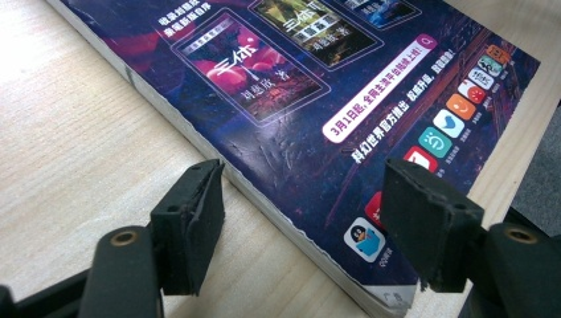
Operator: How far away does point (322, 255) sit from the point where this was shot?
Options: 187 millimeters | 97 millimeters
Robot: 97 millimeters
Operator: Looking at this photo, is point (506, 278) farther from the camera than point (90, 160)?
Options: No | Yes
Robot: No
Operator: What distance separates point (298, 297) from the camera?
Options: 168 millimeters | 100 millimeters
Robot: 100 millimeters
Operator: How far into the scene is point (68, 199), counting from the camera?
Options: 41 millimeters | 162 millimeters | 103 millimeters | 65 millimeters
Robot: 103 millimeters
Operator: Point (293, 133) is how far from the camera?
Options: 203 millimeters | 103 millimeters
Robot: 103 millimeters
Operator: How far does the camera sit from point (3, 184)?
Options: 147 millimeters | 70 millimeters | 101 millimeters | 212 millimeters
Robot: 101 millimeters
